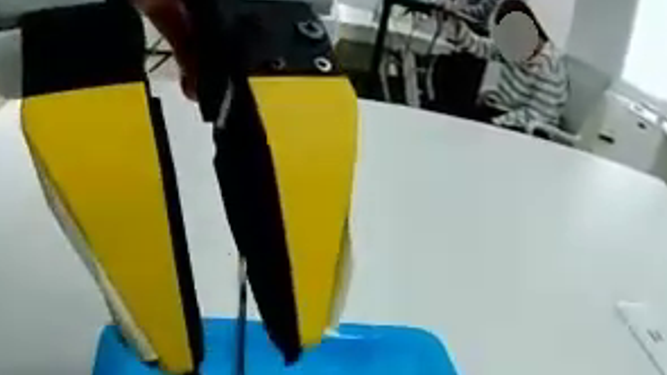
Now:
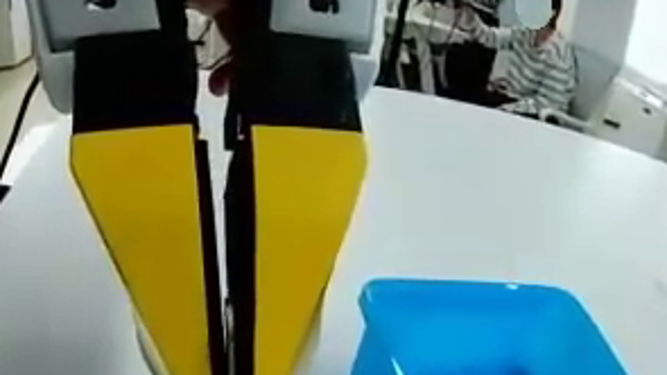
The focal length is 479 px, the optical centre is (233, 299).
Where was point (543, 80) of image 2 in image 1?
[535, 93]
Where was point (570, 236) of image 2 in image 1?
[509, 255]
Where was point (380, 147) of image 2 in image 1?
hidden
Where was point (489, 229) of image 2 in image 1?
[396, 248]
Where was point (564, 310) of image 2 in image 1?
[424, 360]
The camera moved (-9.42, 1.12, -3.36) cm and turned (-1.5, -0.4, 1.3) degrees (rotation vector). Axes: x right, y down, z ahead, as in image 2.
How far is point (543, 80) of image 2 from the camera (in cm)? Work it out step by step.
Same point in image 1: (535, 93)
Lens distortion: too large to triangulate
Depth by eye ≈ 161.7 cm
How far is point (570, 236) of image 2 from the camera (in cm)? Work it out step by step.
Same point in image 1: (509, 255)
Lens distortion: too large to triangulate
Depth by eye ≈ 35.9 cm
